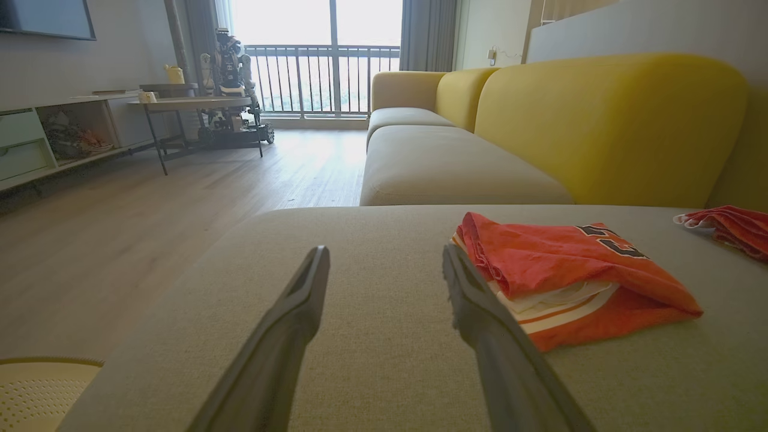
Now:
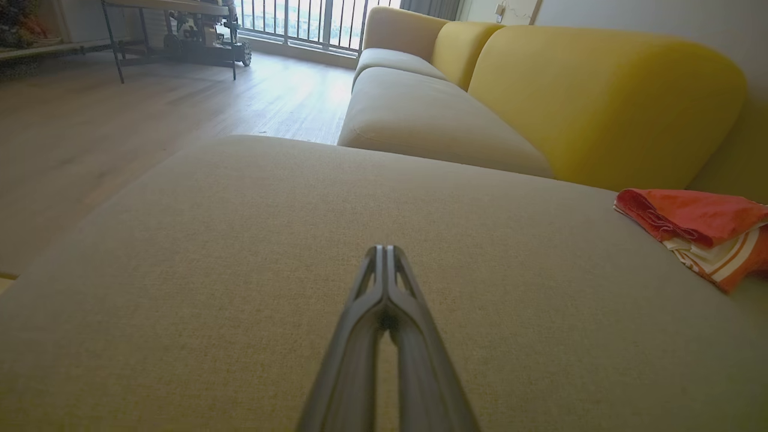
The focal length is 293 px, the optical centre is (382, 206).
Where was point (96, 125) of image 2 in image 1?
[146, 215]
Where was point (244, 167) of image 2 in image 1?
[283, 240]
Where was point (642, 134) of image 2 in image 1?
[653, 146]
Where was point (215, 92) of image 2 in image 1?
[245, 170]
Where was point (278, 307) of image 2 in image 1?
[328, 363]
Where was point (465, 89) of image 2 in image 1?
[472, 130]
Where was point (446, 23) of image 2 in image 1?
[444, 74]
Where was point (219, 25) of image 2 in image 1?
[244, 112]
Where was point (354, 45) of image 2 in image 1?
[363, 108]
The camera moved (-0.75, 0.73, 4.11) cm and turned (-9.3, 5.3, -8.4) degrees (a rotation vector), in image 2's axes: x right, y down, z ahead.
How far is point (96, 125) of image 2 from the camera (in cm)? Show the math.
Same point in image 1: (146, 215)
Lens distortion: too large to triangulate
Depth by eye ≈ 126.0 cm
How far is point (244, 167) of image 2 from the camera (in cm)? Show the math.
Same point in image 1: (283, 240)
Lens distortion: small
With the camera's turn undone = (283, 240) rotated by (9.3, -5.3, 8.4) degrees = (251, 175)
Parallax in y = 175 - 167 = 8 px, too small to triangulate
Depth by eye ≈ 39.9 cm
